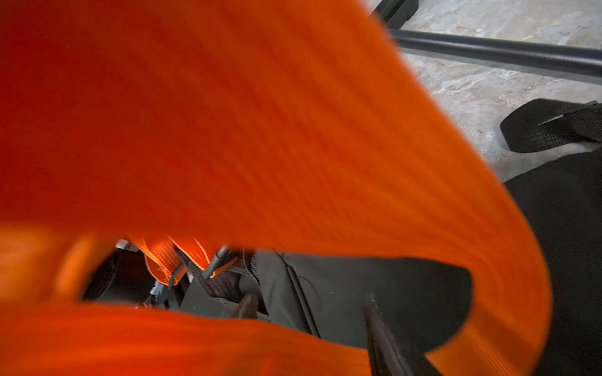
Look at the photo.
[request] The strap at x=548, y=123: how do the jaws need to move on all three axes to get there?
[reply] Right 22.0 cm, up 5.0 cm and forward 13.5 cm.
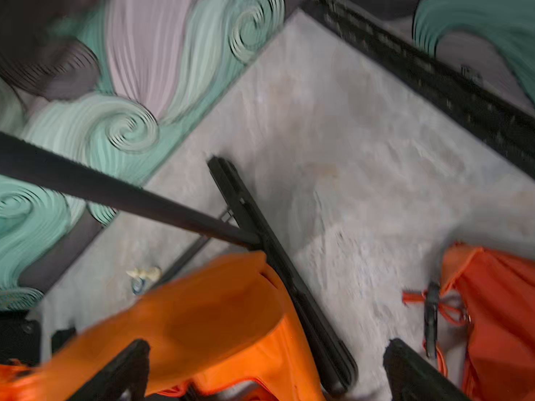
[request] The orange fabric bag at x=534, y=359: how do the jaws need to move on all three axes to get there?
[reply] Right 20.8 cm, down 8.9 cm and forward 5.9 cm.
